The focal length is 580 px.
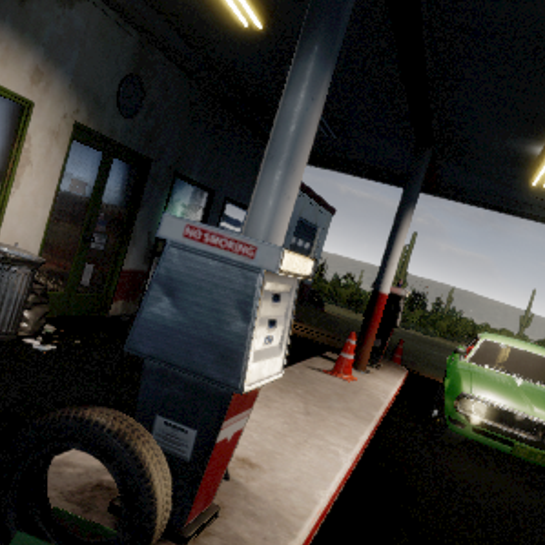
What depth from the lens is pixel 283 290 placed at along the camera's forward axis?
3.10 meters

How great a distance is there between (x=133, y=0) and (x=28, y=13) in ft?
5.25

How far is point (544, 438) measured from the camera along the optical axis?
6023 mm

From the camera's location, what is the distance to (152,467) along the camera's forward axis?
2.18 metres

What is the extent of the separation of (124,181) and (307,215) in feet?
43.6

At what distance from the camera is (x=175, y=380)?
2.86 metres

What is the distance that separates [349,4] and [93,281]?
6221 mm

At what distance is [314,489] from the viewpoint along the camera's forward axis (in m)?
4.03

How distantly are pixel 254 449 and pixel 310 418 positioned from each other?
1489 mm

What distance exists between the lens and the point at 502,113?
7.67 meters

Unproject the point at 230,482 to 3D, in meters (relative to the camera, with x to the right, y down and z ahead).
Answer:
(-0.27, 1.36, 3.75)

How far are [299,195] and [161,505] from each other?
18.2m

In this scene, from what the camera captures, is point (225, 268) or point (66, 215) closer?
point (225, 268)

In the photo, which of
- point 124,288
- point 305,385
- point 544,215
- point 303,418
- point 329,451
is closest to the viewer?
point 329,451

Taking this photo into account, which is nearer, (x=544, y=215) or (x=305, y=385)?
(x=305, y=385)

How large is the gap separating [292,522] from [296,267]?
5.18 feet

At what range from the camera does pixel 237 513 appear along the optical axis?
3.34m

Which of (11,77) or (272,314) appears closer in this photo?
(272,314)

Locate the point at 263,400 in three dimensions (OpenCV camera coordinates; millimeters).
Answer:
(-90, 1334, 6046)

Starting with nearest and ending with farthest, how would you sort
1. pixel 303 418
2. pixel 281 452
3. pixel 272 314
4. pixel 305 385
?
pixel 272 314, pixel 281 452, pixel 303 418, pixel 305 385

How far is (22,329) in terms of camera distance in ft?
21.7

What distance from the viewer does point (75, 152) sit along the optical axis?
7.59 meters

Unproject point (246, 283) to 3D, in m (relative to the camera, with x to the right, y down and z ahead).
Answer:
(-0.11, 0.05, 2.69)
